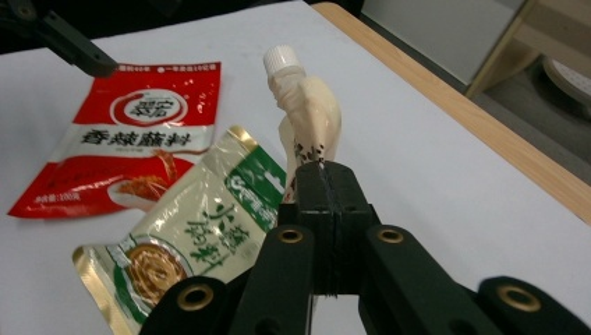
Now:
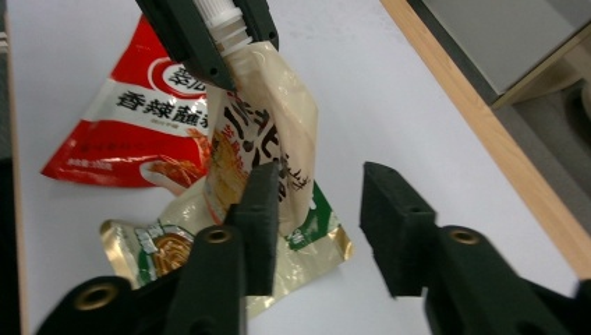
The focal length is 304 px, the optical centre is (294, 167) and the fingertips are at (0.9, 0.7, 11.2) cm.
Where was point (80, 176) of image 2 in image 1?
[49, 212]
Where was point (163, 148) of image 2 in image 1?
[129, 170]
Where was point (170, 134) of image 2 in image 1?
[135, 157]
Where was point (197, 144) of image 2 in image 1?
[162, 160]
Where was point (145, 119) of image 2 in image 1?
[110, 149]
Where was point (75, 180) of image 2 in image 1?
[45, 216]
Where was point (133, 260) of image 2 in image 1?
[108, 278]
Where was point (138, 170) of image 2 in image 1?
[107, 194]
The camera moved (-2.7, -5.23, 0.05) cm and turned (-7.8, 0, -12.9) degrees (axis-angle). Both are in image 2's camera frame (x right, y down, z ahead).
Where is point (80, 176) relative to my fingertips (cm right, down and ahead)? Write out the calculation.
In image 1: (49, 212)
Lens distortion: small
Without the rotation = (49, 212) rotated by (7.8, 0, 12.9) degrees = (49, 115)
Parallax in y = 115 - 176 = -61 px
Pixels from centre = 115 - 167 = -52 px
Depth = (focal length × move down - pixels from centre × move ahead) / parallax = (304 × (-5.23) - (-52) × 0.05) / (-61) = (-1589.92 - (-2.6)) / (-61) = -1587.32 / (-61) = 26.0 cm
Right of the camera ≈ -18.5 cm
Down from the camera ≈ 0.8 cm
From the fingertips = (right, down, depth) - fingertips = (-18.5, 0.8, 26.0) - (0.9, 0.7, 11.2) = (-19.4, 0.1, 14.8) cm
Is that point where the fingertips would close? no
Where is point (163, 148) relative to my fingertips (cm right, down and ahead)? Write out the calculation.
In image 1: (129, 170)
Lens distortion: small
Without the rotation = (129, 170) rotated by (7.8, 0, 12.9) degrees = (135, 91)
Parallax in y = 91 - 148 = -57 px
Pixels from centre = 91 - 167 = -76 px
Depth = (focal length × move down - pixels from centre × move ahead) / parallax = (304 × (-5.23) - (-76) × 0.05) / (-57) = (-1589.92 - (-3.8)) / (-57) = -1586.12 / (-57) = 27.8 cm
Right of the camera = (x - centre x) × depth / focal length = (163 - 294) × 27.8 / 304 = -12.0 cm
Down from the camera = (y - centre y) × depth / focal length = (148 - 167) × 27.8 / 304 = -1.7 cm
From the fingertips = (right, down, depth) - fingertips = (-12.0, -1.7, 27.8) - (0.9, 0.7, 11.2) = (-12.9, -2.4, 16.6) cm
Is that point where the fingertips would close? no
